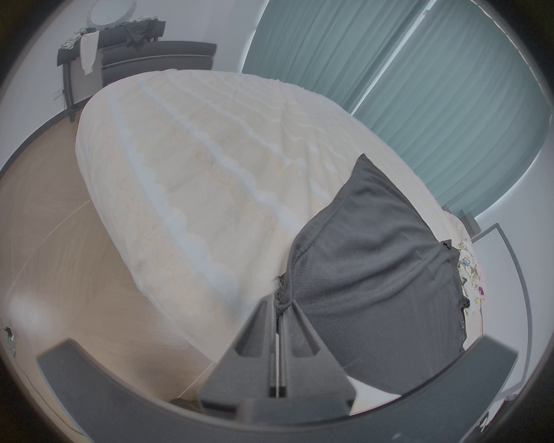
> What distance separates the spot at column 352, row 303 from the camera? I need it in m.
0.110 m
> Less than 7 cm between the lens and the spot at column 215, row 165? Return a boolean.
false
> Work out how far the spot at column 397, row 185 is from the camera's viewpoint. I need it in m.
0.383 m
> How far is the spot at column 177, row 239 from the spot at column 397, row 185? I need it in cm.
54.6 cm
